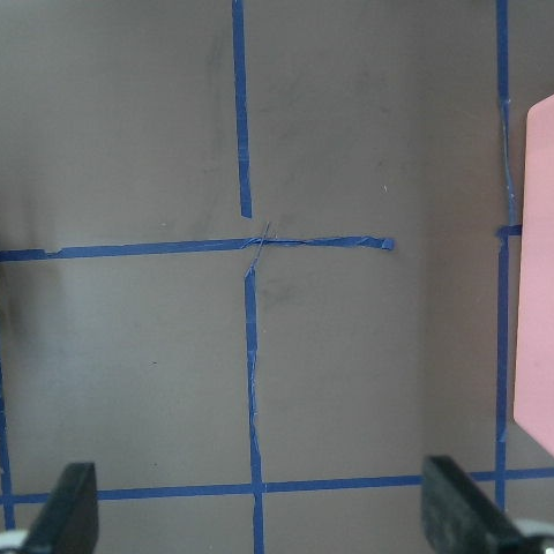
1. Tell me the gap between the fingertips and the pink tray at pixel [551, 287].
15.6 inches.
